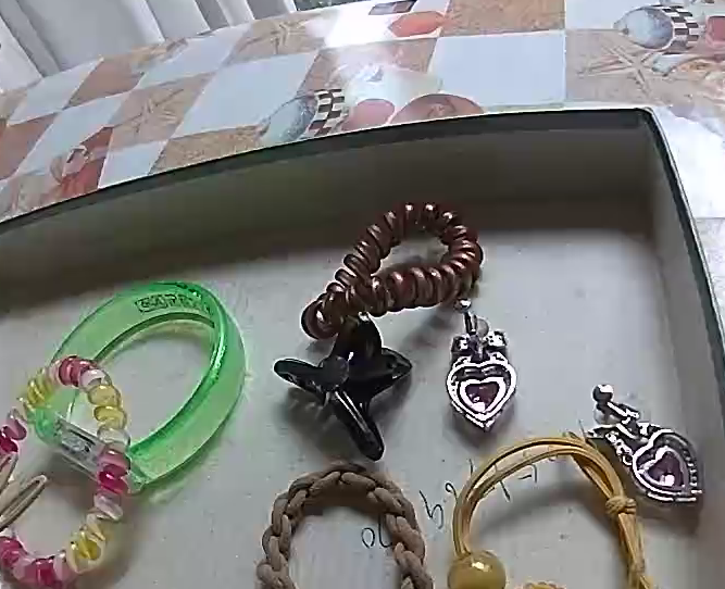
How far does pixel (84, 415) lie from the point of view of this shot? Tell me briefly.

In this image, the depth of pixel (84, 415) is roughly 20cm.

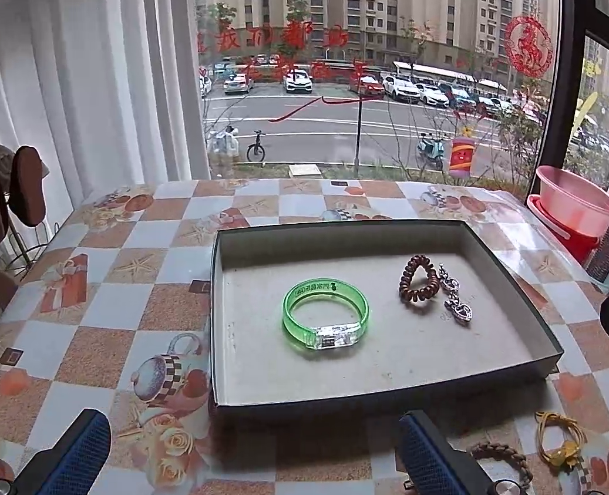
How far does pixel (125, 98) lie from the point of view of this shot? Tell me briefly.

In this image, the depth of pixel (125, 98) is roughly 88cm.

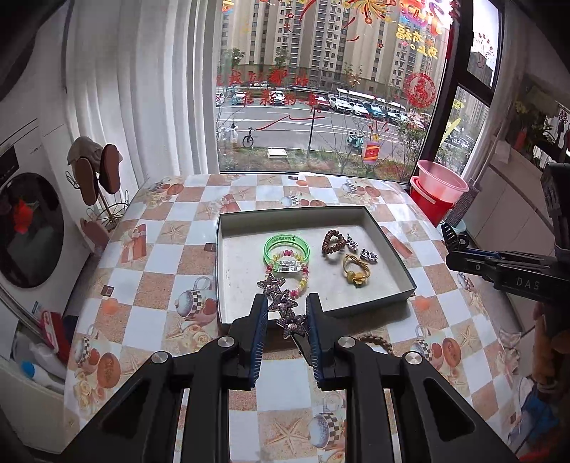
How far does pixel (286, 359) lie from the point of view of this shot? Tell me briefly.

In this image, the depth of pixel (286, 359) is roughly 25cm.

